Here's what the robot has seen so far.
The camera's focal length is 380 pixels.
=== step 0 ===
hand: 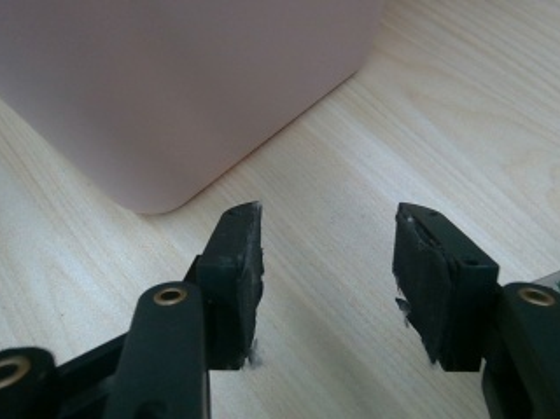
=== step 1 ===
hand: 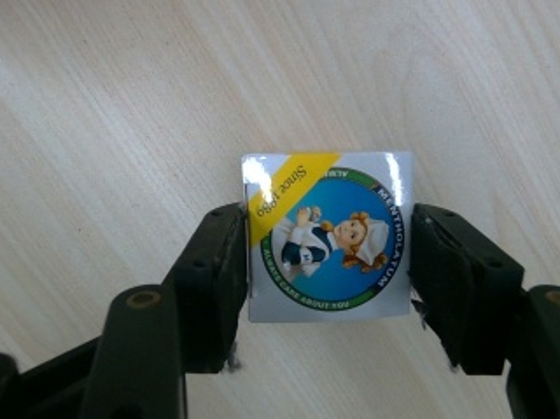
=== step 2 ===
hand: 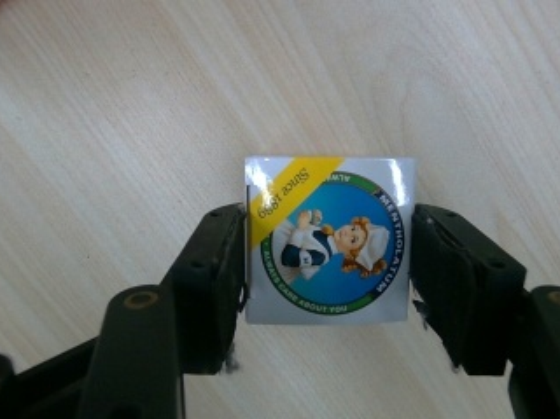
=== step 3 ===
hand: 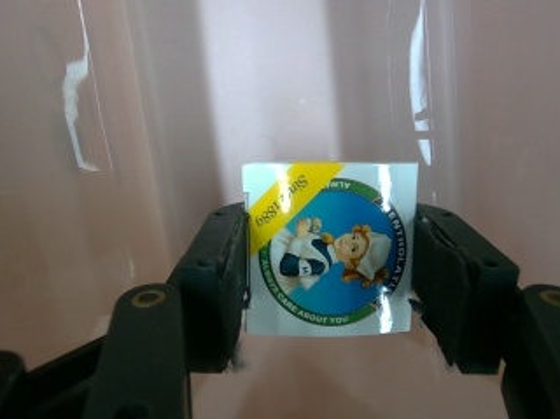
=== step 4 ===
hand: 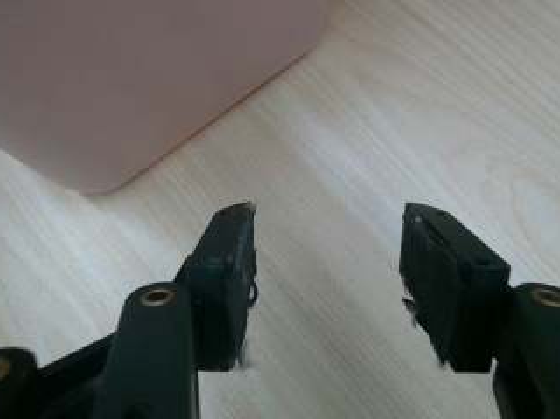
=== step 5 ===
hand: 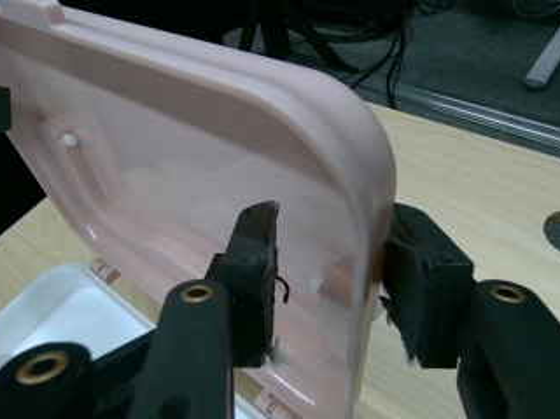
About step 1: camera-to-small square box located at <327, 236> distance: 10 cm
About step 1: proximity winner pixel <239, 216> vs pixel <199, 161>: Pixel <239, 216>
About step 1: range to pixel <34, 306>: 17 cm
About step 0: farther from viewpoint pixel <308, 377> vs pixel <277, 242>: Pixel <277, 242>
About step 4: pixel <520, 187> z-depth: 17 cm
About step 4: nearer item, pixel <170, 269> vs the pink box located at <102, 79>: The pink box located at <102, 79>
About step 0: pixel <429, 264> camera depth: 8 cm
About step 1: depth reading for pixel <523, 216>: 16 cm
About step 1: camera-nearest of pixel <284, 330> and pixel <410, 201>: Pixel <410, 201>
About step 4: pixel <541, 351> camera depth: 6 cm
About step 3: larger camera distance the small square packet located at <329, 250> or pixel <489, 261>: The small square packet located at <329, 250>
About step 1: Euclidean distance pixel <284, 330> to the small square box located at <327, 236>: 8 cm
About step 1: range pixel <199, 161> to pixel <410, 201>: 9 cm
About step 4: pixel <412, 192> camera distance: 17 cm
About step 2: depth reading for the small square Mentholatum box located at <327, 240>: 10 cm
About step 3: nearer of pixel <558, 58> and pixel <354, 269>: Pixel <354, 269>
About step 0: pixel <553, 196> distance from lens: 16 cm
